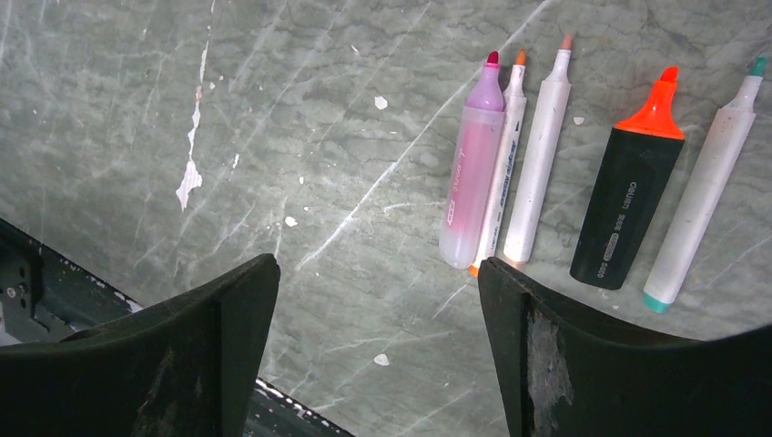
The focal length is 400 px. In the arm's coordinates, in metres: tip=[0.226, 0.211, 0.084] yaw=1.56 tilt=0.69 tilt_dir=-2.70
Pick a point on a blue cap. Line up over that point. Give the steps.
Blue cap: pixel (657, 307)
Spot straight below the gripper: (430, 217)
Offset right in the image ≈ 0.111 m
Offset up in the image ≈ -0.031 m
Image right, in the arm's axes = (cos(yaw), sin(yaw)) = (cos(1.56), sin(1.56)) = (0.011, 1.000)
Image up, in the arm's axes = (-sin(yaw), cos(yaw)) = (-1.000, 0.011)
Move = offset right · image right + offset up · image up = 0.111 · (0.011, 1.000) + (-0.031) · (-1.000, 0.011) = (0.032, 0.111) m
New position = tip + move = (0.226, 0.211) + (0.032, 0.111) = (0.258, 0.322) m
Length of the move = √(0.032² + 0.111²) = 0.116 m
Already lined up (within 0.02 m)? 0.116 ≥ 0.02, so no
